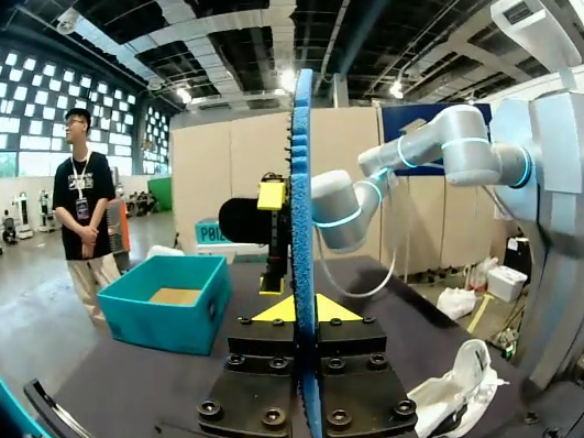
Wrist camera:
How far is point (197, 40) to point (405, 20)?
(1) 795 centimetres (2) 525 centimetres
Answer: (2)
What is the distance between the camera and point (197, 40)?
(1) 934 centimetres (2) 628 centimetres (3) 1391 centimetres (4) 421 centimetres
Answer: (4)
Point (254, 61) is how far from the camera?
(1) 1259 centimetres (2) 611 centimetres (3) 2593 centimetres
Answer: (2)
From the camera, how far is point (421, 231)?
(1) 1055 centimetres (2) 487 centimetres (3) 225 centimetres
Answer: (3)
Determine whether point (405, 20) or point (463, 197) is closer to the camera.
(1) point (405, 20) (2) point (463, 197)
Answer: (2)
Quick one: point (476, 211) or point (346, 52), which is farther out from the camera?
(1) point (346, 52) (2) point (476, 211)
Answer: (1)
